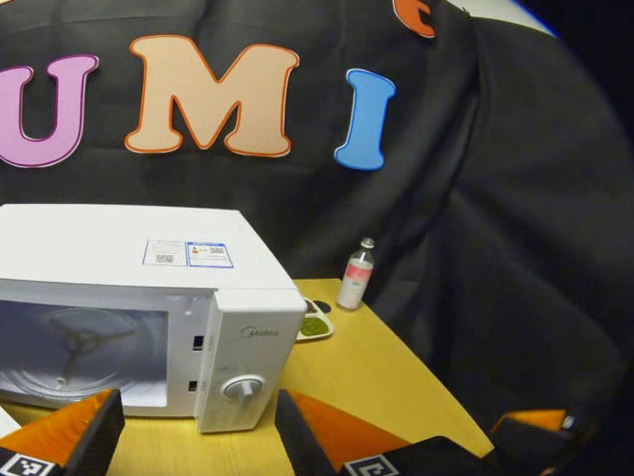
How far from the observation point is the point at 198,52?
0.481 meters

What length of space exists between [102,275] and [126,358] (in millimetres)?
204

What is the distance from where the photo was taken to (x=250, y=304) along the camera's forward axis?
0.720 ft

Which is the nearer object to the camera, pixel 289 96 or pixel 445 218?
pixel 289 96

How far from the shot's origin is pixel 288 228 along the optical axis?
716mm

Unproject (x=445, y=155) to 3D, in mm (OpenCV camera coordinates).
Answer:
(413, -277, 832)

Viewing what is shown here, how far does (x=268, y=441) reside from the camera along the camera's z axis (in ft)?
0.978

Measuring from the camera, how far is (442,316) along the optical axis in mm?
921

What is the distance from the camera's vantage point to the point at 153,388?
28.4cm

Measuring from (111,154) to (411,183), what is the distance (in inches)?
29.24

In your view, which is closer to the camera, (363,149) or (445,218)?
(363,149)

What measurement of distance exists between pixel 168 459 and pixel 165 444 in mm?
25

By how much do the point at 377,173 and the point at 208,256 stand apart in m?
0.588

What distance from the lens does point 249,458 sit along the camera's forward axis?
0.263 metres

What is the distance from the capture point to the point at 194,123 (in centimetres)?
53.3

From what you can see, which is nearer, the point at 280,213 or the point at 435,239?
the point at 280,213

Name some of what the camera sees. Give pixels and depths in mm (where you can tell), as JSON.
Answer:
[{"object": "microwave", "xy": [107, 314]}, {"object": "round yellow wooden table", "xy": [401, 372], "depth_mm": 504}, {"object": "pink label", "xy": [356, 275], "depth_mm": 661}]

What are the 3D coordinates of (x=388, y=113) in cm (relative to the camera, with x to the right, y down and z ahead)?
(20.9, -35.1, 70.8)
